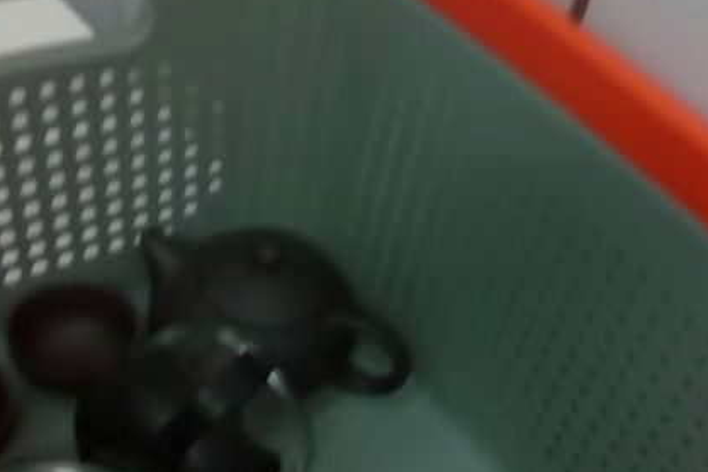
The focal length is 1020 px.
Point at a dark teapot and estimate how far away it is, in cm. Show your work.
Location: (264, 284)
Endpoints: (141, 247), (409, 366)
Span in pixels = sqrt((409 - 141)^2 + (366 - 247)^2) = 293 px
Real span: about 11.5 cm
Depth = focal length * real span / span in pixels = 1020 * 11.5 / 293 = 40.0 cm
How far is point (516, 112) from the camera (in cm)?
33.2
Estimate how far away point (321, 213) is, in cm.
43.1
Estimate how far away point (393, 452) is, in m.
0.41
